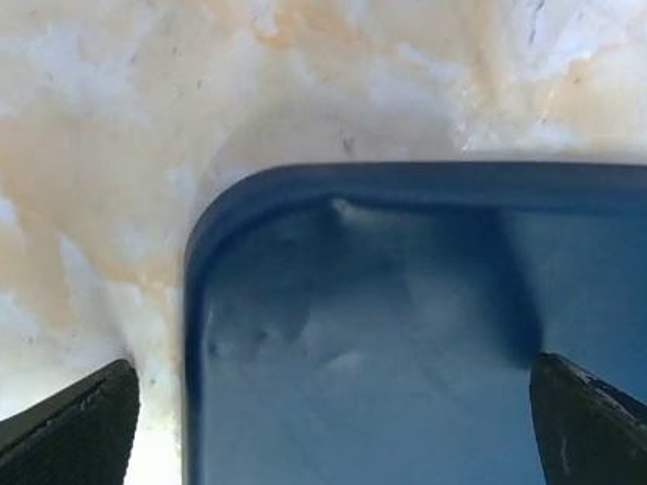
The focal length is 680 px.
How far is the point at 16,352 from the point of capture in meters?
0.144

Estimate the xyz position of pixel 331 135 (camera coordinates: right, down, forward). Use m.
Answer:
(0.002, -0.020, 0.132)

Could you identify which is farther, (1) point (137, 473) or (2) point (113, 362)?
(1) point (137, 473)

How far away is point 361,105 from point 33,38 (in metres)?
0.058

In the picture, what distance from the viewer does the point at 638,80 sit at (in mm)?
136

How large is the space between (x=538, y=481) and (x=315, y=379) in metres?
0.071

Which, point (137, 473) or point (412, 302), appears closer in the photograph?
point (412, 302)

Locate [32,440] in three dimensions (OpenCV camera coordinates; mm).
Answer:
(-42, 29, 96)

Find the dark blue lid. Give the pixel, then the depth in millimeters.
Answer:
(411, 426), 158 millimeters

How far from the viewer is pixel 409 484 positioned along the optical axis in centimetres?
16.7

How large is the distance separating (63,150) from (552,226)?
95mm

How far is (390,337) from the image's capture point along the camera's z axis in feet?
0.475

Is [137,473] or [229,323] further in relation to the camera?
[137,473]

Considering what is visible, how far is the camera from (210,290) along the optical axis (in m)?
0.135

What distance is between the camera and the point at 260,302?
137 mm

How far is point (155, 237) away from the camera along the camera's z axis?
0.447 feet

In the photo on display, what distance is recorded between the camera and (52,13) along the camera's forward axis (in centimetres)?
11.5

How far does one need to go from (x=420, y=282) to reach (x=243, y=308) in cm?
3.6
